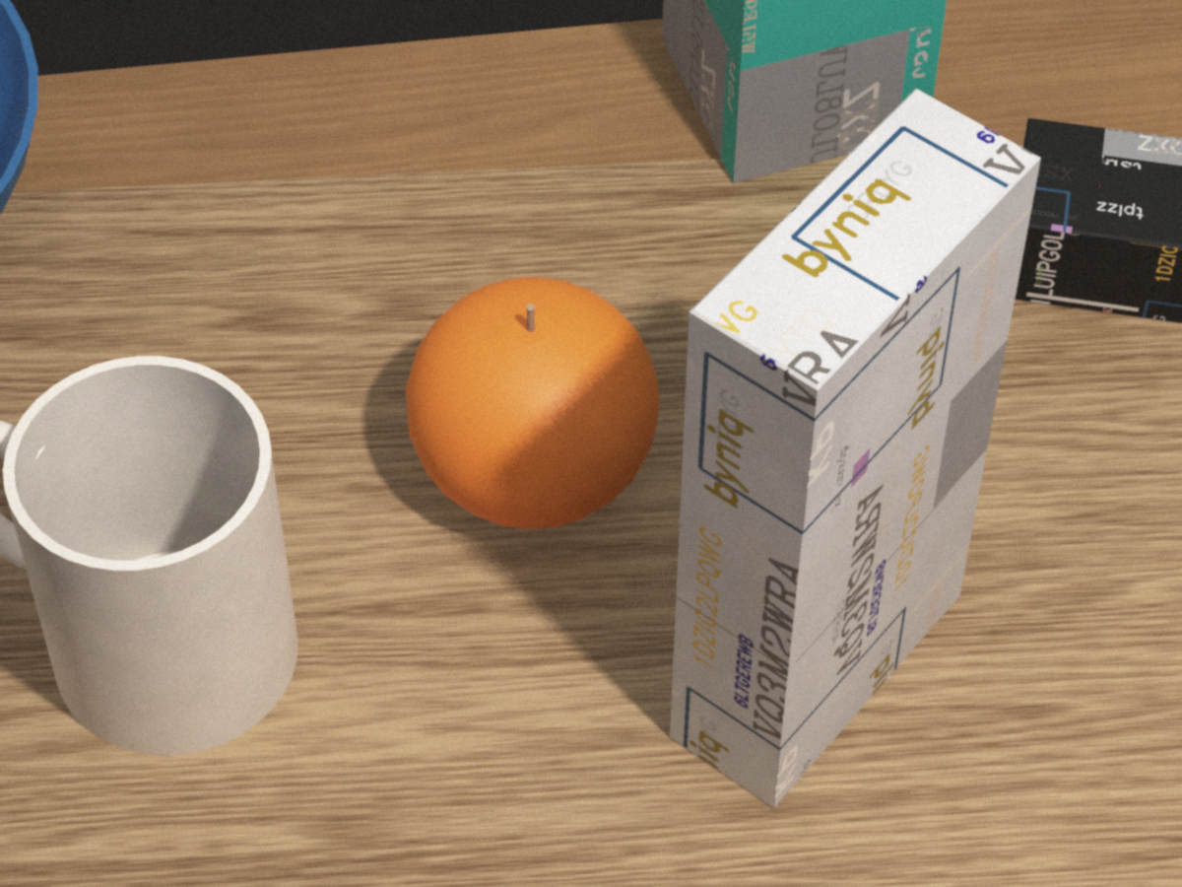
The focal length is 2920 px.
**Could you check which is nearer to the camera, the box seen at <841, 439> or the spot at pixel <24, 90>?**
The box seen at <841, 439>.

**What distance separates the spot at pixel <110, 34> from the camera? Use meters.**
2.219 m.

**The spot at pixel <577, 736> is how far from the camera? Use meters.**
0.858 m.

